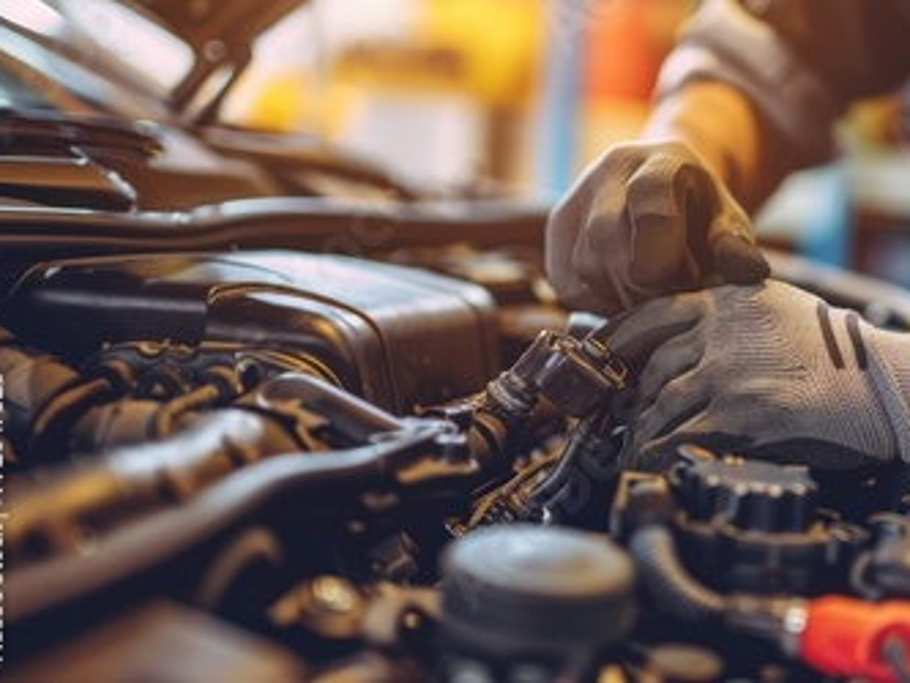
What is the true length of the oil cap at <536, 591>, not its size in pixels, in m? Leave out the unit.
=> 0.07
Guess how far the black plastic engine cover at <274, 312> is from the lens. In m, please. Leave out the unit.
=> 0.94
